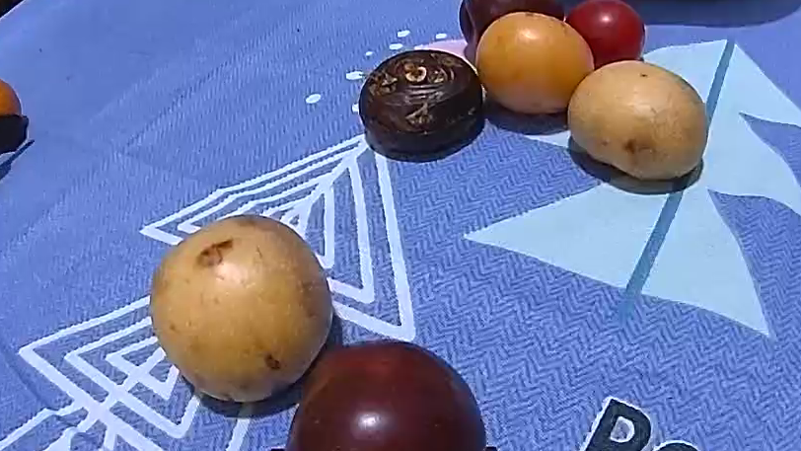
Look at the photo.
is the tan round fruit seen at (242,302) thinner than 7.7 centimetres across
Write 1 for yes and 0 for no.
1
